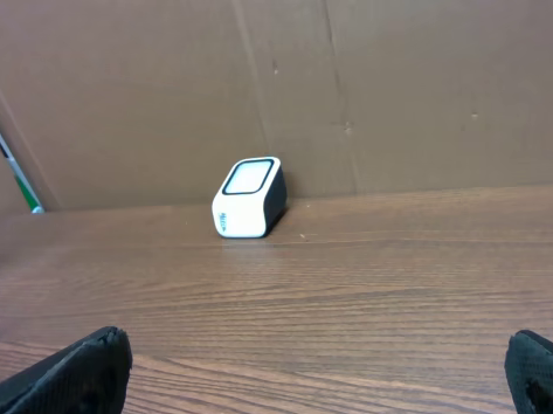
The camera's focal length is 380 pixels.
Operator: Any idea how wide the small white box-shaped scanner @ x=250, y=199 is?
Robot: About 11.1 cm across.
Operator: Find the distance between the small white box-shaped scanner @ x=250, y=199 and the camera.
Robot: Depth: 56.4 cm.
